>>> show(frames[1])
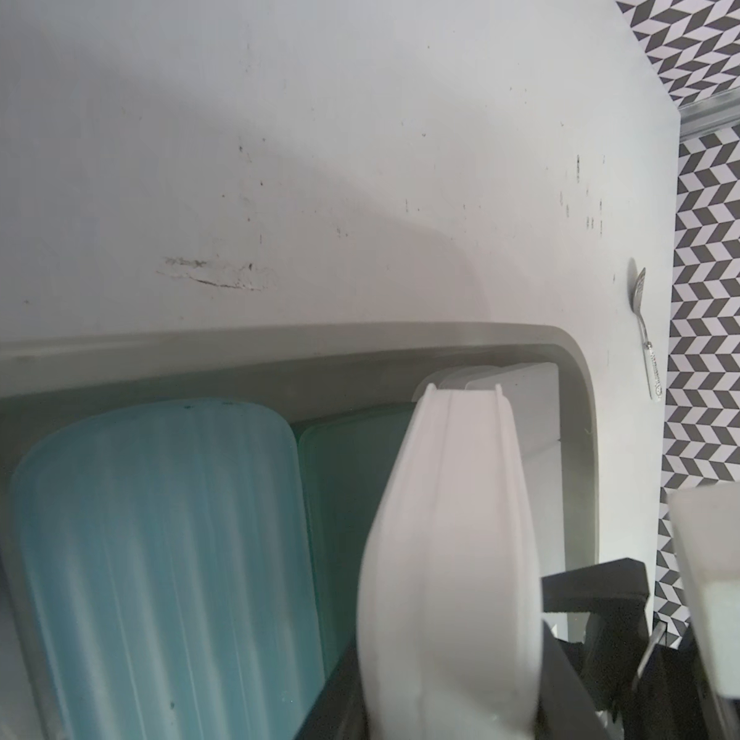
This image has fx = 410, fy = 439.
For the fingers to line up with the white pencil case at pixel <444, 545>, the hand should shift 0.5 cm right.
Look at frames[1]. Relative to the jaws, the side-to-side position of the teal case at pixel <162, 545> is 7.5 cm left.
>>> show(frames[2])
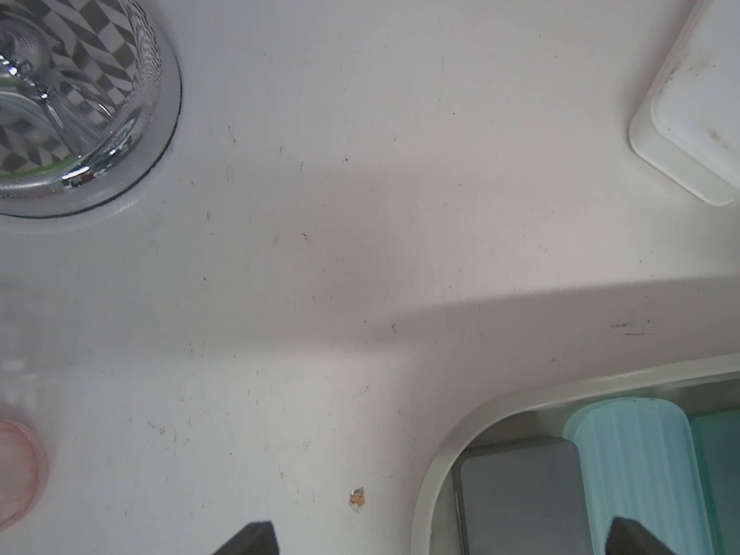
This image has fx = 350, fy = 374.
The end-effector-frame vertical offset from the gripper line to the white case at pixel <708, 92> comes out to 11.0 cm up.
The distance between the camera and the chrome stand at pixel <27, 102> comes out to 19.7 cm.
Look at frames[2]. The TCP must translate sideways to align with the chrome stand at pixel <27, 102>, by 21.5 cm left.
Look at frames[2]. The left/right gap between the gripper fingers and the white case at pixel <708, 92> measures 19.7 cm right.
